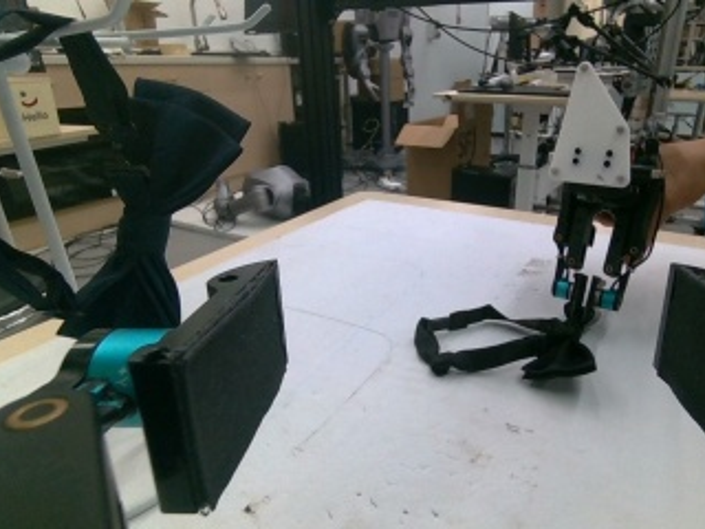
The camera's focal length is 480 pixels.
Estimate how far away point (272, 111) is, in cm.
339.4
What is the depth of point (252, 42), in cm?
340.6
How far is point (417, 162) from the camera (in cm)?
243.1
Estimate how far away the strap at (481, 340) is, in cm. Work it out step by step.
True size ≈ 11.8 cm
Edge pixels: (415, 339), (580, 343)
Size in pixels = √((580 − 415)² + (343 − 339)²) = 165 px
Distance from the camera = focal length × true size ÷ size in pixels = 480 × 11.8 ÷ 165 = 34.3 cm
